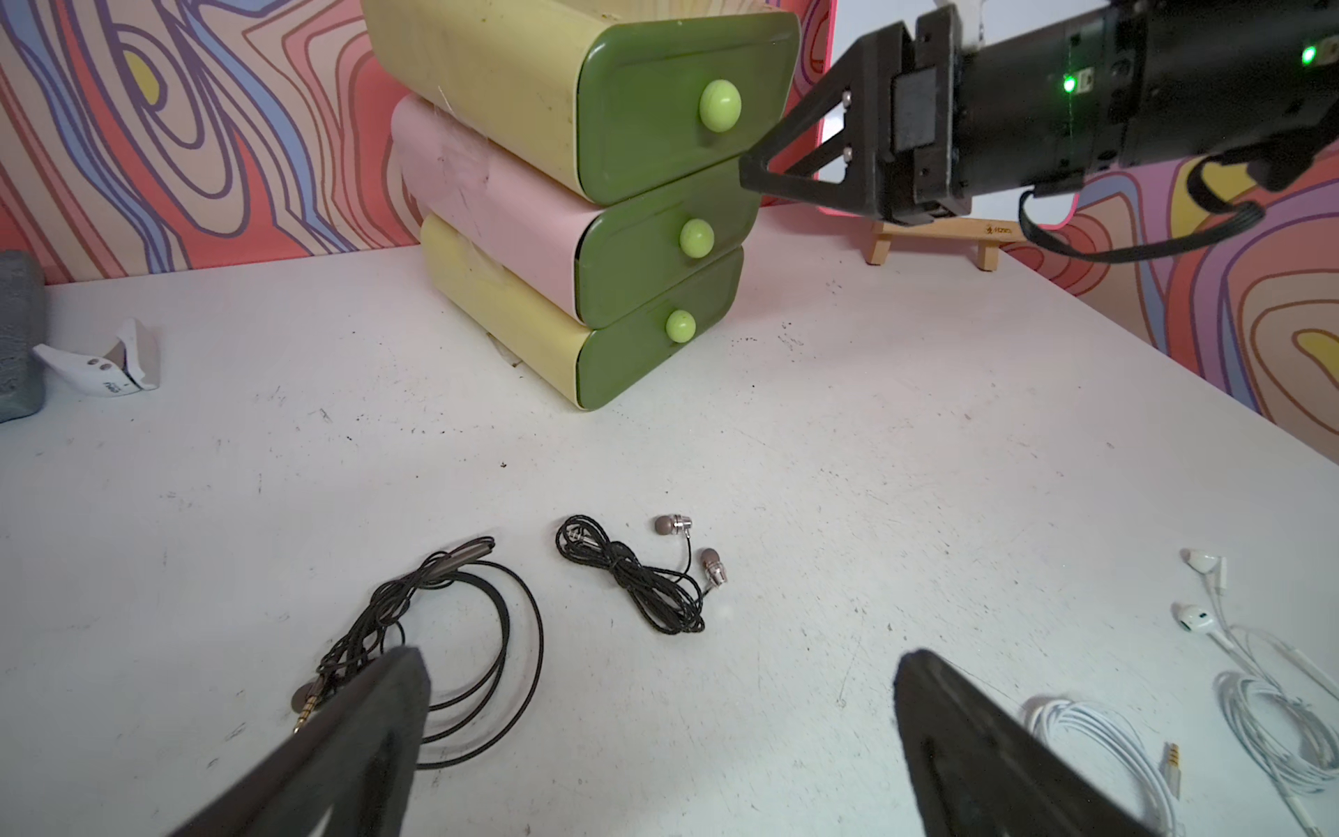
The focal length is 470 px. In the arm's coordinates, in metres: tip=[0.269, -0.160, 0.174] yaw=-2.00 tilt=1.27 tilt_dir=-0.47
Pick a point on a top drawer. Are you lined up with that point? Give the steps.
Top drawer: at (621, 97)
Going straight down, the gripper lands at: (629, 812)
Gap right in the picture ≈ -0.028 m
Gap up in the picture ≈ 0.220 m
Picture right, in the arm's axes = (cos(yaw), sin(yaw)) = (cos(-2.00), sin(-2.00)) = (-0.416, -0.909)
Picture up, in the arm's axes = (-sin(yaw), cos(yaw)) = (0.909, -0.416)
Move = gap right × picture right + gap up × picture up = -0.028 × (-0.416, -0.909) + 0.220 × (0.909, -0.416) = (0.212, -0.066) m
Goal = tip + move = (0.269, -0.160) + (0.212, -0.066) = (0.481, -0.226) m
Length of the move = √(0.212² + (-0.066)²) = 0.222 m
Lined up (within 0.02 m)? 0.222 ≥ 0.02, so no
